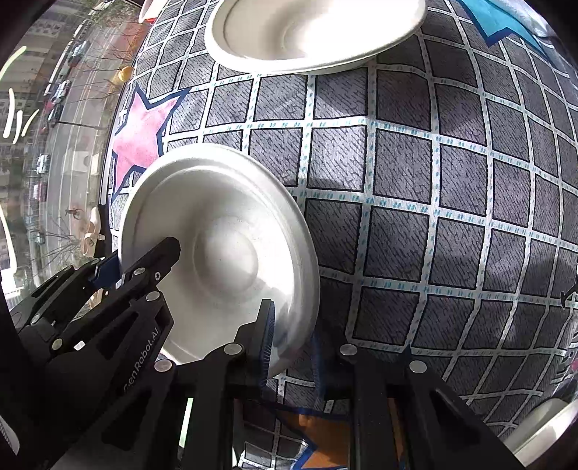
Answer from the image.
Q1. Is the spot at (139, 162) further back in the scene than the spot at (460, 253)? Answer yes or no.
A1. Yes

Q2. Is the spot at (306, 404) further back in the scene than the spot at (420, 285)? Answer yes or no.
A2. Yes

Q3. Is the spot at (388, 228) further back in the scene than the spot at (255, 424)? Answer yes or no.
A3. No

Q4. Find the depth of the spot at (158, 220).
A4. 13.7 centimeters

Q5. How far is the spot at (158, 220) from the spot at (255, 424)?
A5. 19.7 centimeters

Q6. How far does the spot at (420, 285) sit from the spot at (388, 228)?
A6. 3.8 centimeters

